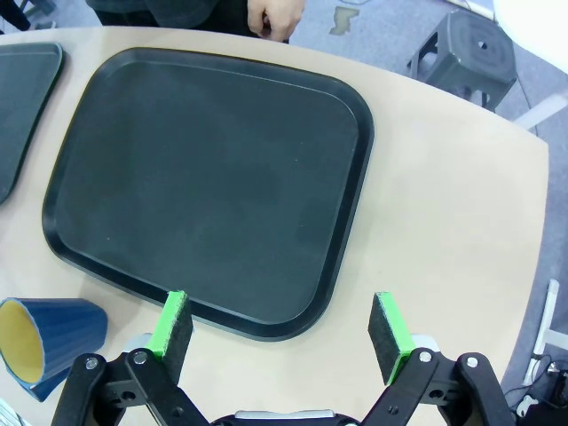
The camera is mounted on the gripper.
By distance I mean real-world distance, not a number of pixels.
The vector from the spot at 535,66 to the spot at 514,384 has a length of 161 cm.
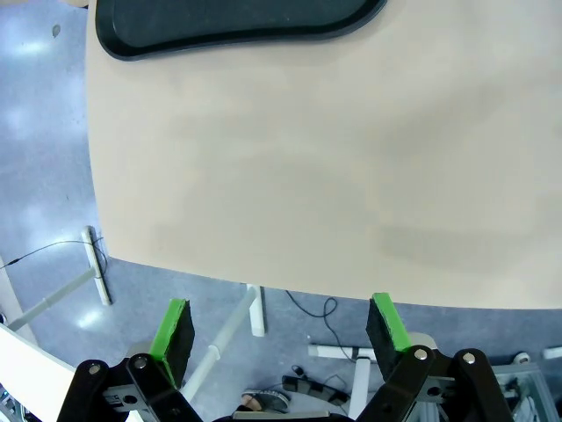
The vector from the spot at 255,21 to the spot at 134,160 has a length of 17 cm.
